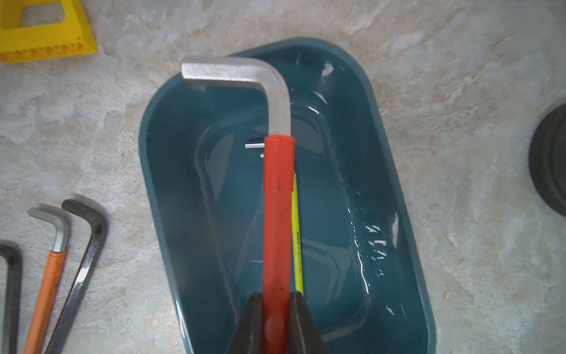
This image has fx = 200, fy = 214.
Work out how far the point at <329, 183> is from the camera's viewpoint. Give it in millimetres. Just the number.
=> 199
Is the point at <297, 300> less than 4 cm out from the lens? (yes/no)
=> no
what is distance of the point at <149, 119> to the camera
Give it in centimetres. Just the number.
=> 13.7
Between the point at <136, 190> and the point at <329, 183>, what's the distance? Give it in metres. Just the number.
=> 0.201
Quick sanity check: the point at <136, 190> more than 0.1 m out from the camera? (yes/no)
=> yes
